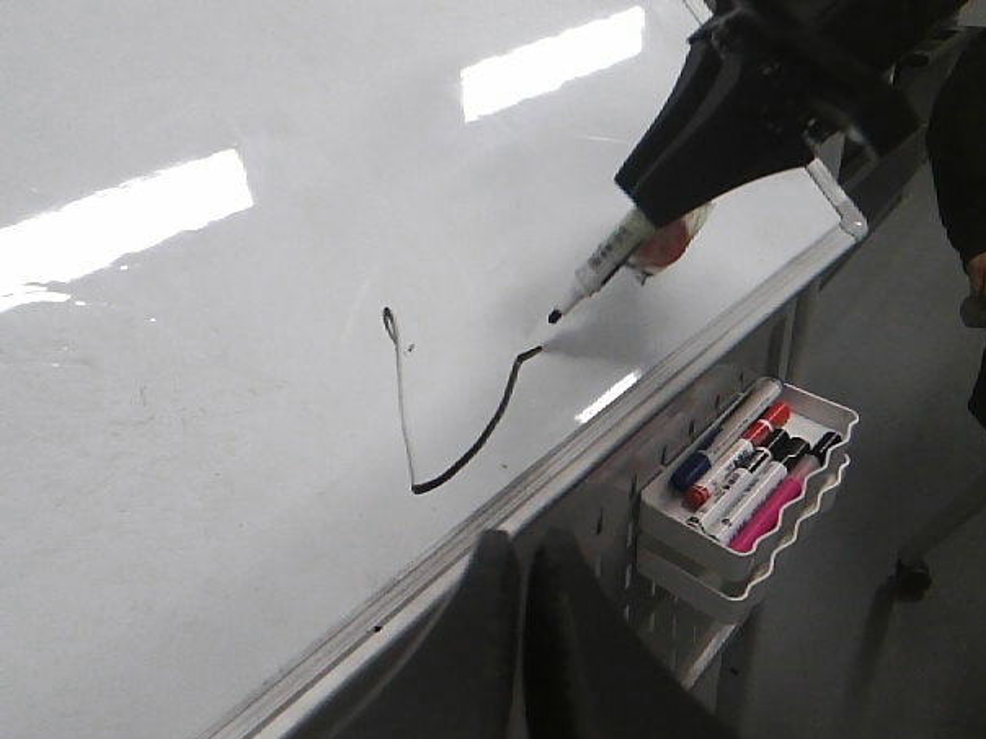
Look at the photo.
Question: Give the lateral move that would center the gripper on the whiteboard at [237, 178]. Report lengths in m.
Answer: Roughly 0.117 m left for the whiteboard.

Question: If we only count the gripper's forward direction, how far is the whiteboard from the fingertips? Report lengths in m.
Answer: Something like 0.250 m.

